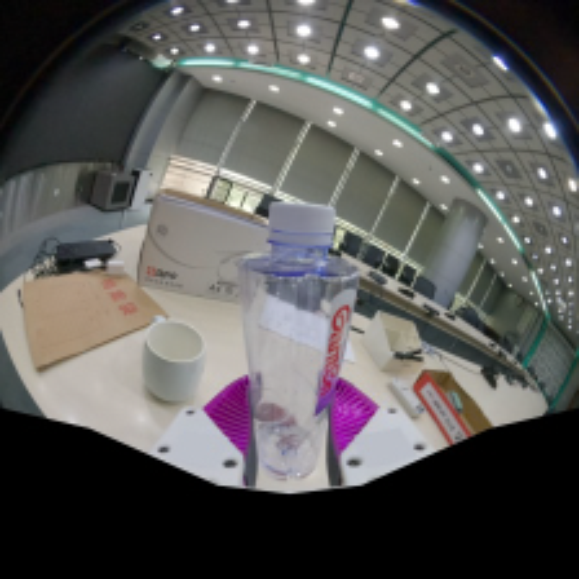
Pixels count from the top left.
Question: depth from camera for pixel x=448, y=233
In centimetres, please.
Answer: 380.7 centimetres from the camera.

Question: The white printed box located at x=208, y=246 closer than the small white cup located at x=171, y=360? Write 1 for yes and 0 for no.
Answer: 0

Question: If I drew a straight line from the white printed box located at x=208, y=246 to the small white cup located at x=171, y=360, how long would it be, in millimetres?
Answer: It comes to 327 millimetres.

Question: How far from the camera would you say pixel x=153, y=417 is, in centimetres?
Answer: I'd estimate 22.7 centimetres.

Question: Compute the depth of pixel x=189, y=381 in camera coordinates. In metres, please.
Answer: About 0.256 metres.

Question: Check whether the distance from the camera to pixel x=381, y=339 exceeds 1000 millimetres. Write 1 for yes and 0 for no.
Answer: 0

